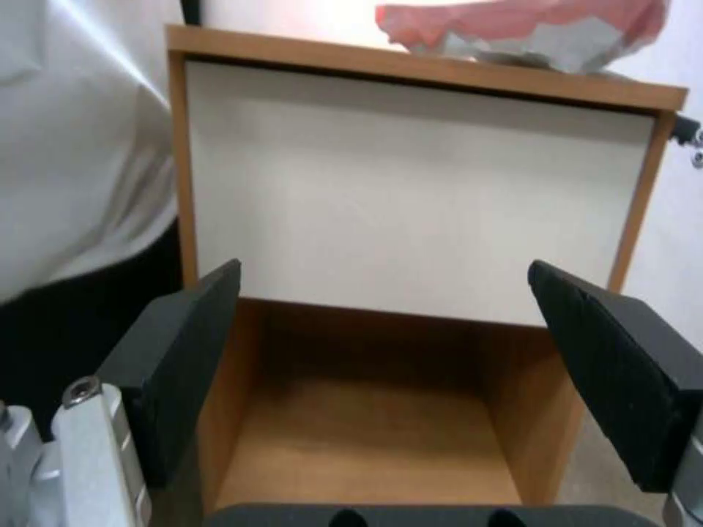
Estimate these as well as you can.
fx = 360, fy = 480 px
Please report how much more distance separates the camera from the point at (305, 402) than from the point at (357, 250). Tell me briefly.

My estimate is 10.5 inches.

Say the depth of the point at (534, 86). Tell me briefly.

The depth is 9.3 inches.

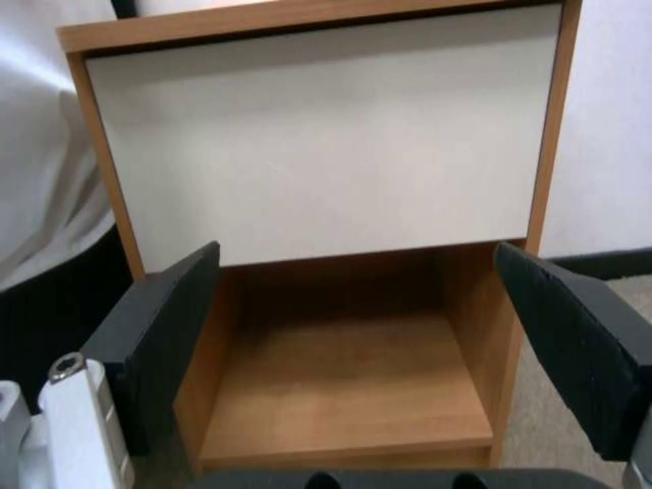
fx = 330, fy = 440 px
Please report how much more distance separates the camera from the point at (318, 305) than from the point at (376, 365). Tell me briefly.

My estimate is 4.6 inches.

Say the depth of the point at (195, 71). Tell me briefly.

The depth is 9.2 inches.

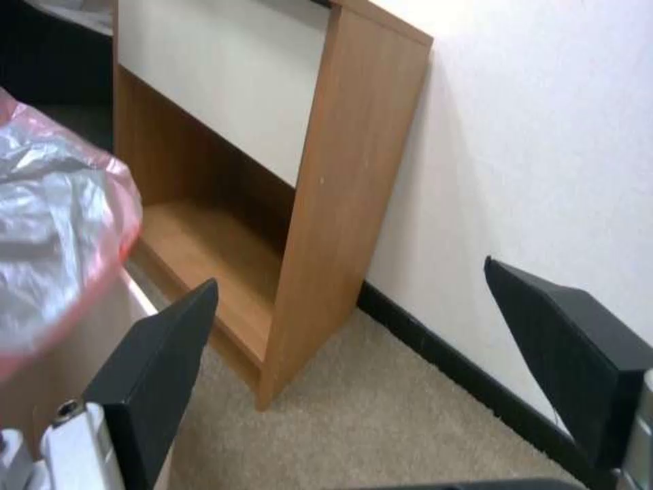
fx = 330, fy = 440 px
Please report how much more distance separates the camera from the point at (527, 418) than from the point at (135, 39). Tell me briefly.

My estimate is 4.9 inches.

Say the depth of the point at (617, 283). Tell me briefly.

The depth is 19.5 inches.

